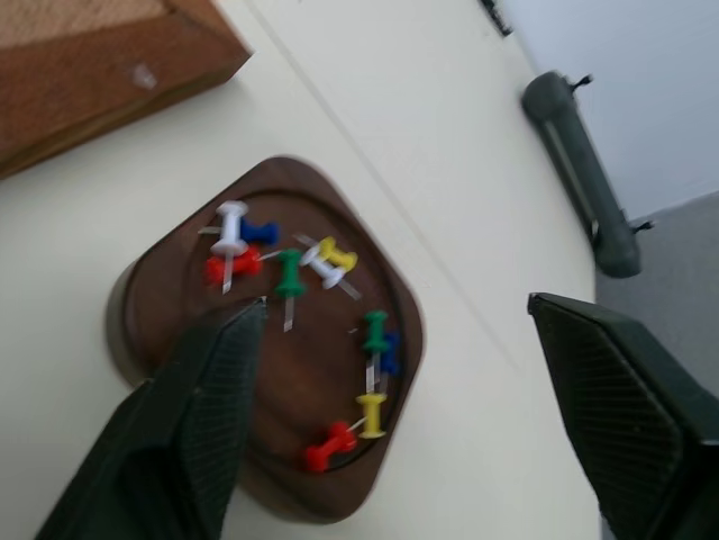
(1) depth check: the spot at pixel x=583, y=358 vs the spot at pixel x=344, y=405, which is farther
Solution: spot at pixel x=344, y=405
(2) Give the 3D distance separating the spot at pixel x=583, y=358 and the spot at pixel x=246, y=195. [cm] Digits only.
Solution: 10.5
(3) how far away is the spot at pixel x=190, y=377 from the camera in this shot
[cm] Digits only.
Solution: 6.5
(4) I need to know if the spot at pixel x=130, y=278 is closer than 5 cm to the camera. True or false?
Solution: False.
